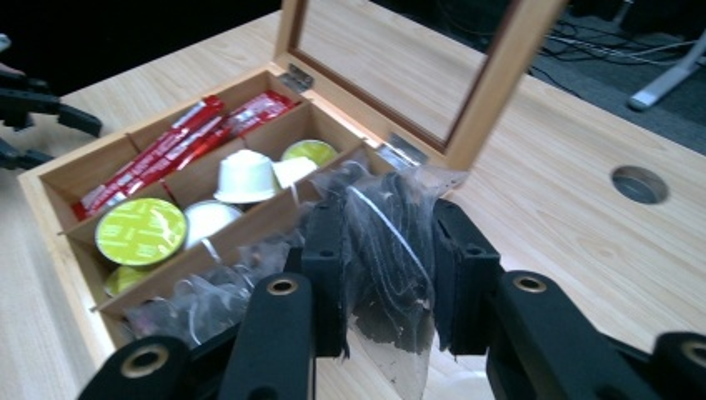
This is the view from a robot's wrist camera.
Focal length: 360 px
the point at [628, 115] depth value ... 1.383 meters
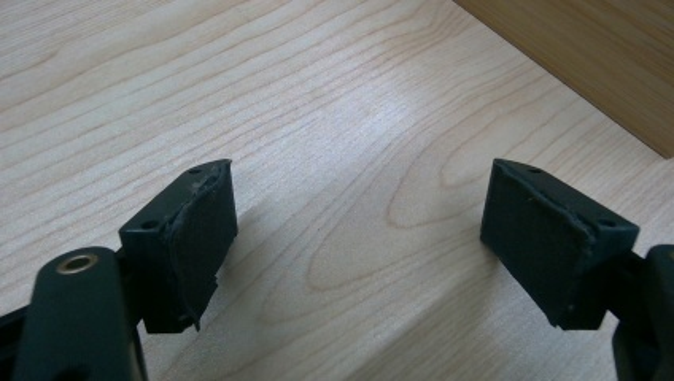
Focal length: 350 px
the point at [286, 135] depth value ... 0.116 meters
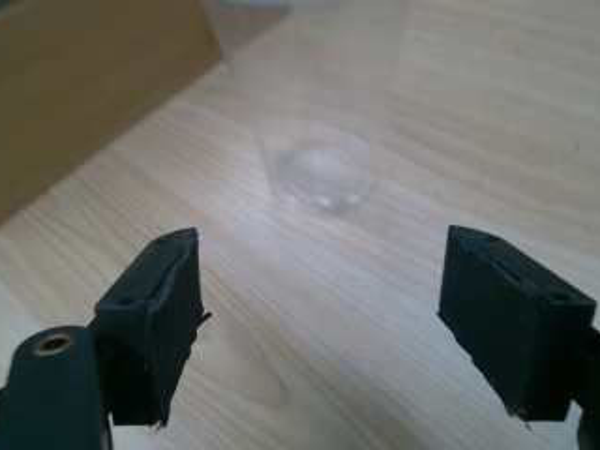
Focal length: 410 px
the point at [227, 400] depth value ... 0.131 meters
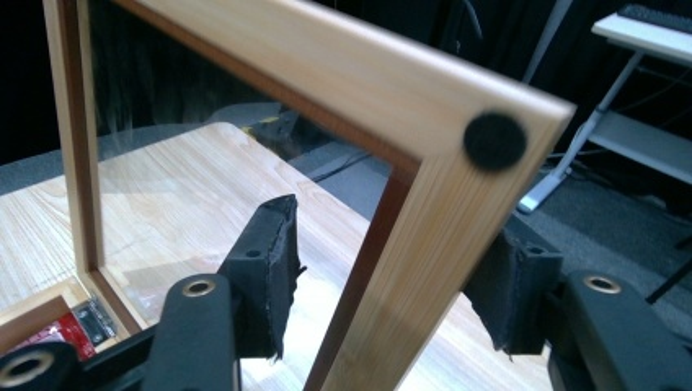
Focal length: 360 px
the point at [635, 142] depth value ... 1.507 meters
